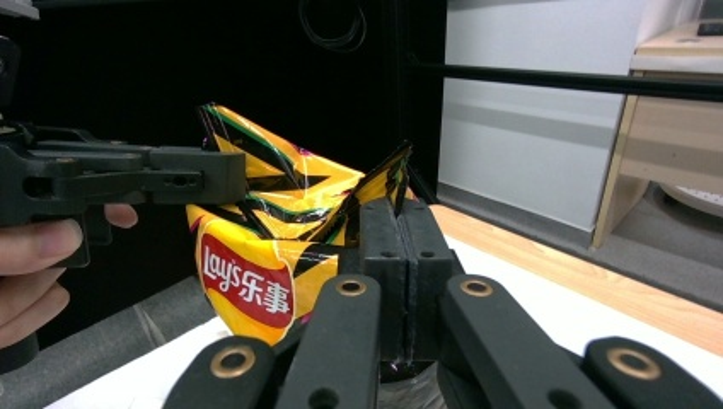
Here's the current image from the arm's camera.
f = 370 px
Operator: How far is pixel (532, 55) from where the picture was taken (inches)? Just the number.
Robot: 51.8
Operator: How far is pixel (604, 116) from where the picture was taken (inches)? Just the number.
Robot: 48.8
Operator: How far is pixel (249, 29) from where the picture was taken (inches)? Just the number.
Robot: 47.6
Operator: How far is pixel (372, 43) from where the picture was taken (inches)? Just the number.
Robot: 58.4
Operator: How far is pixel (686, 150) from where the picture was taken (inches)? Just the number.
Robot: 44.7
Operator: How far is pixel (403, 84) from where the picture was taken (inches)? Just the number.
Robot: 56.8
